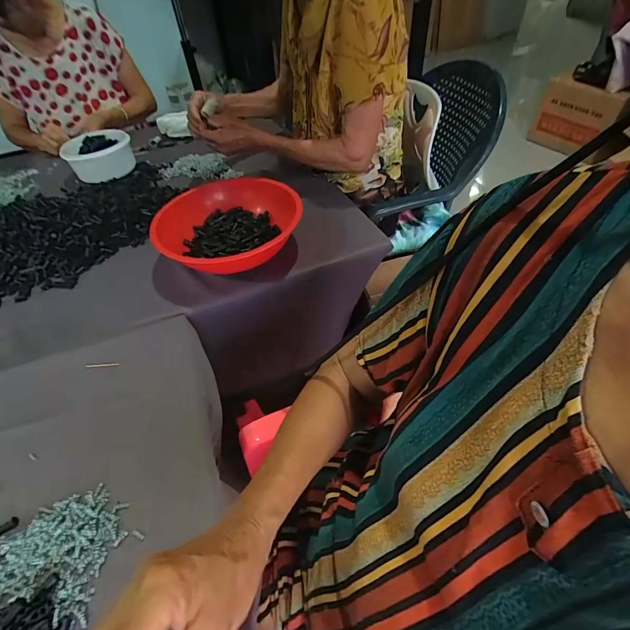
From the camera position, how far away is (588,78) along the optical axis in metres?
1.565

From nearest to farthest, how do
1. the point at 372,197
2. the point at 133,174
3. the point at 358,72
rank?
the point at 358,72, the point at 372,197, the point at 133,174

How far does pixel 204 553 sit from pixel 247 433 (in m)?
0.217

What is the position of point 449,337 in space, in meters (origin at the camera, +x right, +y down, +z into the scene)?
(0.093, 0.016, 0.239)

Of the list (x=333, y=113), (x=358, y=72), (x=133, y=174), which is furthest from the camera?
(x=133, y=174)

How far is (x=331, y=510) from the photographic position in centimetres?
36.5

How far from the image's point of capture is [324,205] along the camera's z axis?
0.725m

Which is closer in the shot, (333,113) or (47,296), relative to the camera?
(47,296)

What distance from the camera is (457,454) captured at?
219 mm

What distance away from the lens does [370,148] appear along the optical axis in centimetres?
73.0

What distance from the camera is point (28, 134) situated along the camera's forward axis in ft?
3.496

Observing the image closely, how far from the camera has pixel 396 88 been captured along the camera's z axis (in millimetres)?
628

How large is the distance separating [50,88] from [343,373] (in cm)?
124.4

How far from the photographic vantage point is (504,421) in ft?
0.643

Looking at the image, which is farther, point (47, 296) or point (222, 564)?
point (47, 296)

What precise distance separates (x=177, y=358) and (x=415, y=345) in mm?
339

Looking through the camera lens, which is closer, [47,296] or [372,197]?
[47,296]

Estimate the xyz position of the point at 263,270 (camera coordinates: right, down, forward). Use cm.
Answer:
(-8.8, -7.6, 59.0)

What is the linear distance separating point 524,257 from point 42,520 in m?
0.474

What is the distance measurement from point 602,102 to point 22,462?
2.215 meters

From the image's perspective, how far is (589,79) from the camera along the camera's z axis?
5.130 feet

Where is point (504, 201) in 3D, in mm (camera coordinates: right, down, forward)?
(117, -70, 214)

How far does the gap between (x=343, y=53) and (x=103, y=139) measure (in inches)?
27.46
